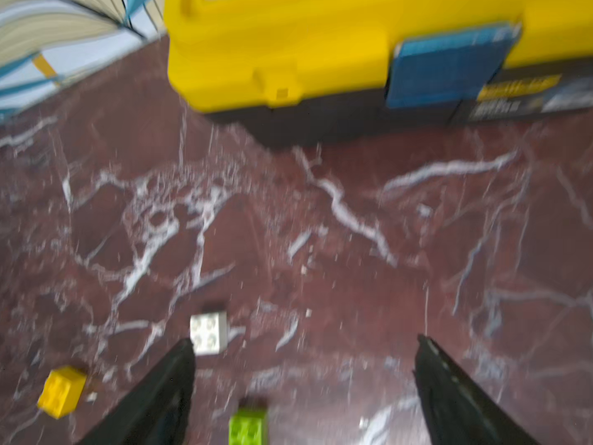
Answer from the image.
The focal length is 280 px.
teleop here, will the yellow brick at (65, 381) fit between the pads at 2 cm open?
(a) No (b) Yes
(a) No
Find the distance between the lime green brick at (248, 421) and the camera.
(a) 6.1 cm (b) 12.6 cm (c) 2.9 cm (d) 26.1 cm
(d) 26.1 cm
What distance separates the yellow brick at (65, 381) from the camera?
(a) 85.3 cm (b) 60.9 cm (c) 43.4 cm (d) 31.0 cm
(d) 31.0 cm
